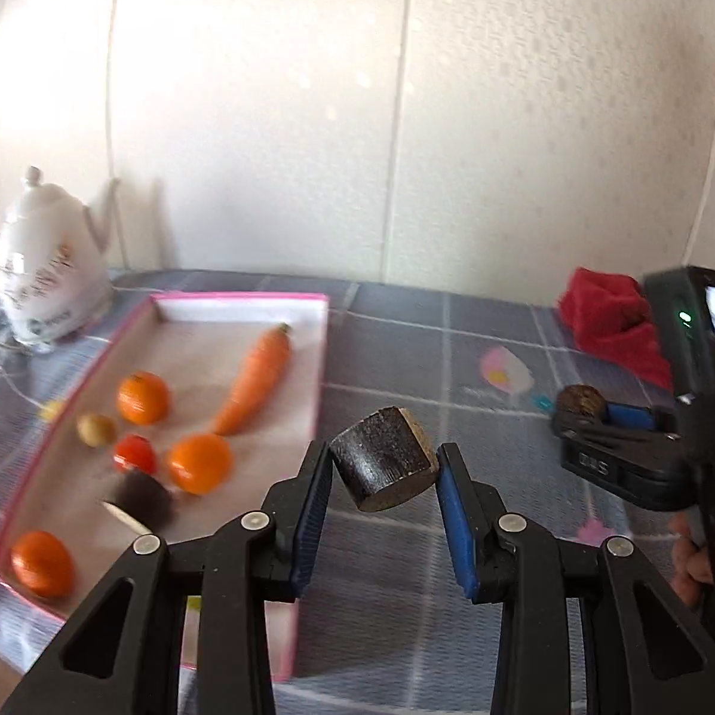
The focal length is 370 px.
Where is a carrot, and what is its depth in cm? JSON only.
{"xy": [257, 381], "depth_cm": 24.6}
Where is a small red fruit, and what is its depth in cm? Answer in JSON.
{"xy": [134, 453], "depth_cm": 18.1}
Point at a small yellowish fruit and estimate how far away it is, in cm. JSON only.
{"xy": [95, 429], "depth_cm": 19.0}
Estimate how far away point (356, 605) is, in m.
0.151
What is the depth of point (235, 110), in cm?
31.9
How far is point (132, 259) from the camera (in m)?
0.439
